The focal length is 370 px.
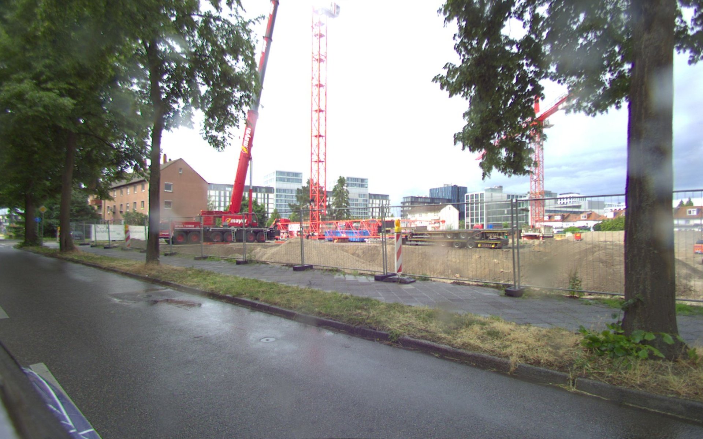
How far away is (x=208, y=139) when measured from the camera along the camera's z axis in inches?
607

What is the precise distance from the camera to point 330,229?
64.0 m

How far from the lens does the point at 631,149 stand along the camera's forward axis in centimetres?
392

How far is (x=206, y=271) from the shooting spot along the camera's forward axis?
11642 mm

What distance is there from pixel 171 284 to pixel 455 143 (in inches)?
321

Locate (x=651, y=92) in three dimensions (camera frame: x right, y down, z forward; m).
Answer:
(3.13, -1.26, 3.74)

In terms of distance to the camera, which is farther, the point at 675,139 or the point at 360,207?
the point at 360,207

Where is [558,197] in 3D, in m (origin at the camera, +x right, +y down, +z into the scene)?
(4.17, -0.40, 7.18)

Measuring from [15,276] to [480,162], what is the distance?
1416cm

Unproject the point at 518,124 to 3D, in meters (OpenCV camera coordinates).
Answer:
(2.99, -1.59, 6.34)

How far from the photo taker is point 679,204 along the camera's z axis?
366cm

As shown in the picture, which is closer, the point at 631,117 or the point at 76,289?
the point at 631,117

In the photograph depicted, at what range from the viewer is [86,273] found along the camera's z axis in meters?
12.9

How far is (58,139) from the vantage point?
2245 centimetres

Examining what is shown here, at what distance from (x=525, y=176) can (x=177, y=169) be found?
6142 centimetres

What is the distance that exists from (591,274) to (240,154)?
40.0 m

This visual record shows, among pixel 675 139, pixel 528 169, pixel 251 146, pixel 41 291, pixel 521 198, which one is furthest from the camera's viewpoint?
pixel 251 146

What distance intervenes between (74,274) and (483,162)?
43.1 feet

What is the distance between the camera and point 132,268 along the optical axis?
41.9ft

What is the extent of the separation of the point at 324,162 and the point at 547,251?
140 ft

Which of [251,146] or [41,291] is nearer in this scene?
[41,291]

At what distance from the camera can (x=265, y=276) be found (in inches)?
419

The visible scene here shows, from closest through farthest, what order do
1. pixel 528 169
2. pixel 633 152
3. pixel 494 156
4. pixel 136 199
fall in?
pixel 633 152 → pixel 528 169 → pixel 494 156 → pixel 136 199
